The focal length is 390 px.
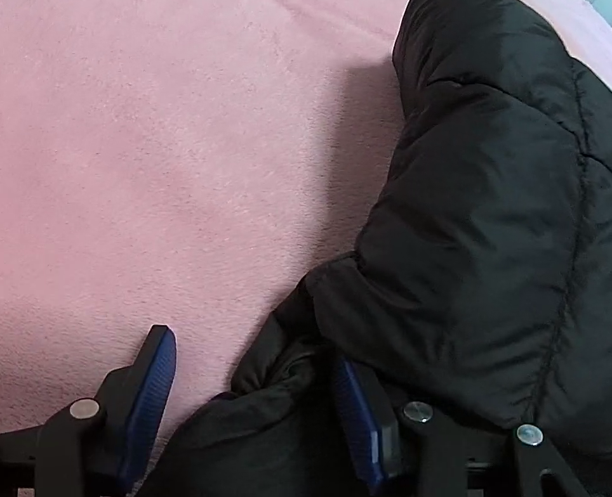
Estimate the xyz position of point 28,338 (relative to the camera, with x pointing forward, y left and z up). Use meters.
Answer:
(0.098, 0.086, -0.030)

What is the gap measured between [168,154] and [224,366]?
81 millimetres

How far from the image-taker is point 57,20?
14.7 centimetres

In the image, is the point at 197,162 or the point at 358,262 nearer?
the point at 358,262

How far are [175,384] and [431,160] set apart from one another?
0.342 ft

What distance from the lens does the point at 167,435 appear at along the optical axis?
0.346 ft

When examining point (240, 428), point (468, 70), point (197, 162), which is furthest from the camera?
point (197, 162)

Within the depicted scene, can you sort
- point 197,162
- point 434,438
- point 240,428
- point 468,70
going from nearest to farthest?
point 434,438, point 240,428, point 468,70, point 197,162

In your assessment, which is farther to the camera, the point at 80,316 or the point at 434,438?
the point at 80,316

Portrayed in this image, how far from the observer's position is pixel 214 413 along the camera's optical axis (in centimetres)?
10.0

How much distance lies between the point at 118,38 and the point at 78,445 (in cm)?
17.7

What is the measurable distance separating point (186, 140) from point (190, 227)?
0.124 ft

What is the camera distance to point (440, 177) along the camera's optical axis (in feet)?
0.359

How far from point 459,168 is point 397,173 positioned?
0.022 metres

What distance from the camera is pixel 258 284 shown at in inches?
5.23

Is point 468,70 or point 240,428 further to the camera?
point 468,70

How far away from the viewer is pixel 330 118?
17.3 cm

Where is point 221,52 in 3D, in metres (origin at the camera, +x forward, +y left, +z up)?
(0.169, 0.038, 0.095)

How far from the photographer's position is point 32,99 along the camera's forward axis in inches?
5.01

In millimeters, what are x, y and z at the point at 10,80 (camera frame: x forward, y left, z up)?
(127, 130, 76)

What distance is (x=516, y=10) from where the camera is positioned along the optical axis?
4.80 inches

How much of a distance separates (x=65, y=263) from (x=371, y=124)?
0.146 metres

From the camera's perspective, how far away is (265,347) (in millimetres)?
117
